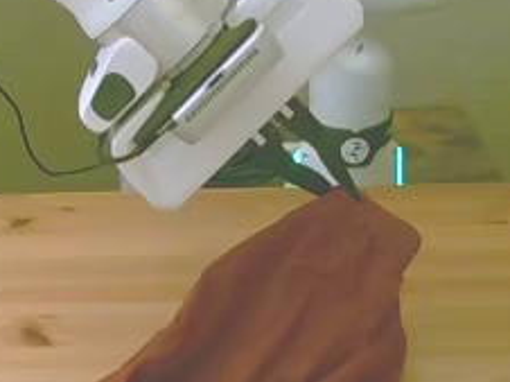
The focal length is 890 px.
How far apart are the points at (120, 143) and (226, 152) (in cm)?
7.5
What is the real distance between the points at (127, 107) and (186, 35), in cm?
6.3
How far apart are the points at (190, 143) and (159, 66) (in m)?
0.067
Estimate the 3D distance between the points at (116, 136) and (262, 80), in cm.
10.6
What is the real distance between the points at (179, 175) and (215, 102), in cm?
5.7
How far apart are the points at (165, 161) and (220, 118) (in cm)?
4.8
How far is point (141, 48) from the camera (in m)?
0.564
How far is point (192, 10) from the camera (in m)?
0.559
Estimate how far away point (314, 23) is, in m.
0.594
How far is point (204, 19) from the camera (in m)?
0.563
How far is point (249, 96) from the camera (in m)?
0.610
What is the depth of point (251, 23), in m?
0.589
